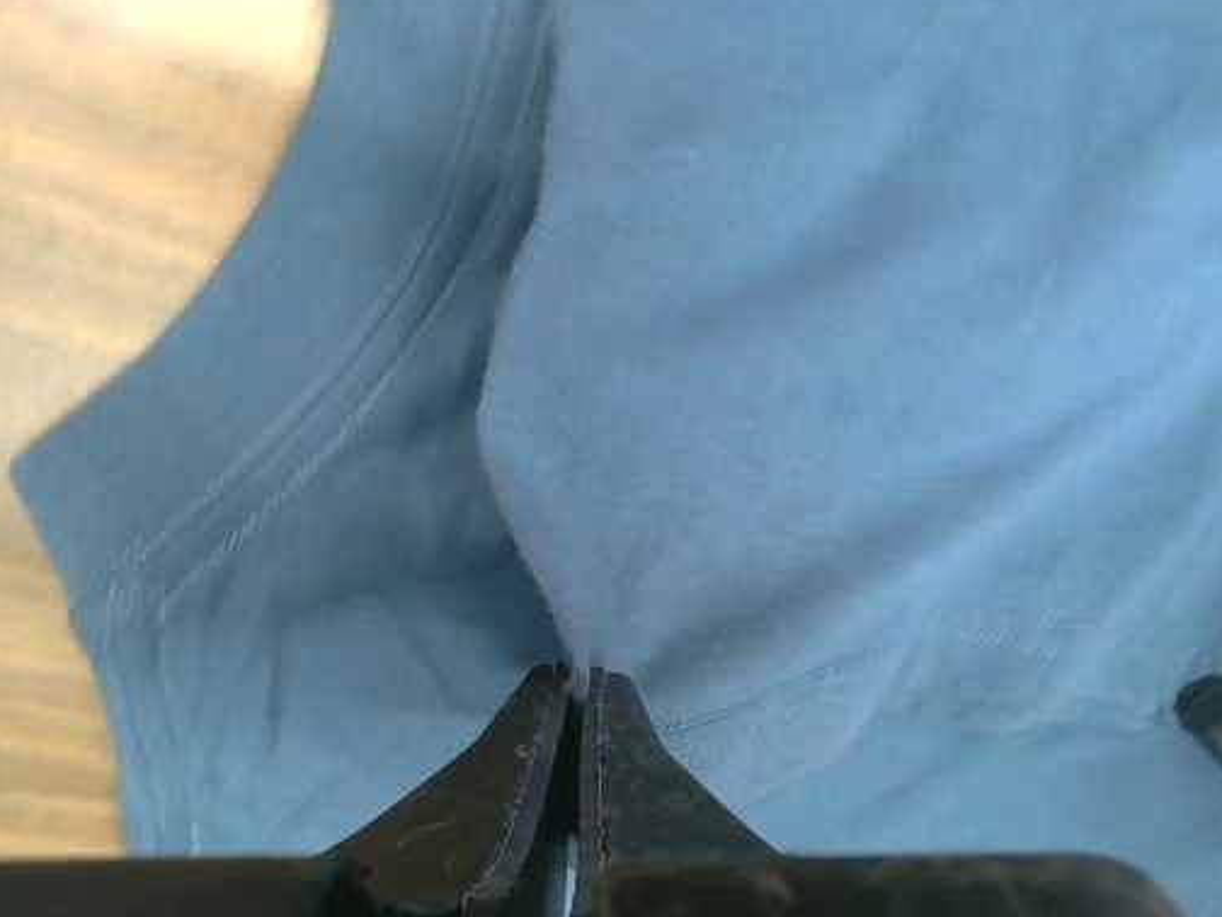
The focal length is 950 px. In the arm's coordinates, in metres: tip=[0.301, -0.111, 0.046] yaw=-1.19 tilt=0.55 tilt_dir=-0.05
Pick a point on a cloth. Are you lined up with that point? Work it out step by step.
Cloth: at (878, 369)
Where the gripper would land: (550, 618)
Gap right in the image ≈ 0.061 m
Gap up in the image ≈ 0.041 m
Image right, in the arm's axes = (cos(yaw), sin(yaw)) = (cos(-1.19), sin(-1.19)) = (0.372, -0.928)
Image up, in the arm's axes = (-sin(yaw), cos(yaw)) = (0.928, 0.372)
Move = gap right · image right + gap up · image up = 0.061 · (0.372, -0.928) + 0.041 · (0.928, 0.372) = (0.061, -0.041) m
Target = tip + move = (0.301, -0.111) + (0.061, -0.041) = (0.362, -0.152) m
Distance to move = √(0.061² + (-0.041)²) = 0.073 m
Lined up (within 0.02 m)? 0.073 ≥ 0.02, so no
